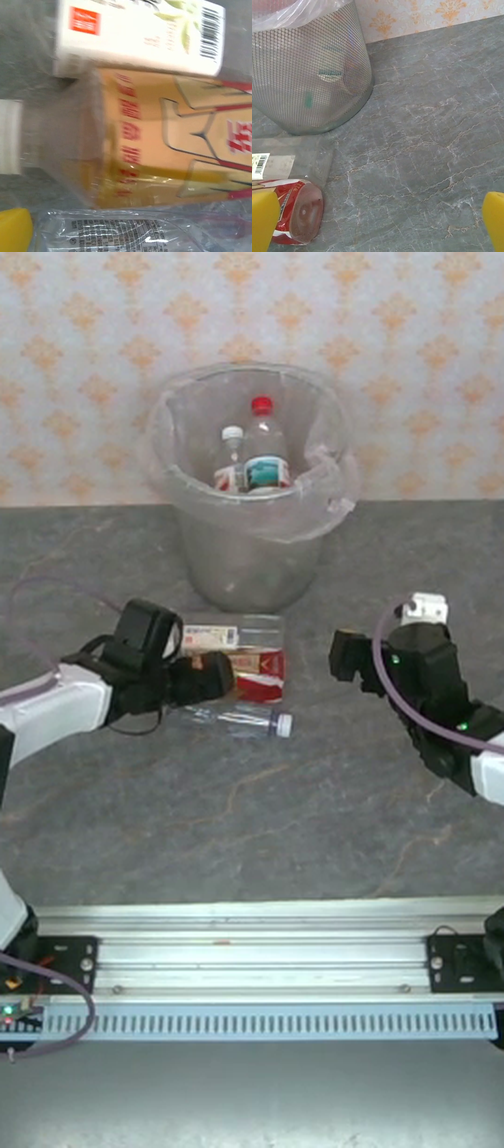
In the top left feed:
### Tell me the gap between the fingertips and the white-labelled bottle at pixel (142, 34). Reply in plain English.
The white-labelled bottle at pixel (142, 34) is 8.0 centimeters away.

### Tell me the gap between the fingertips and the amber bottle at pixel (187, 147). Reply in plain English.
The amber bottle at pixel (187, 147) is 3.6 centimeters away.

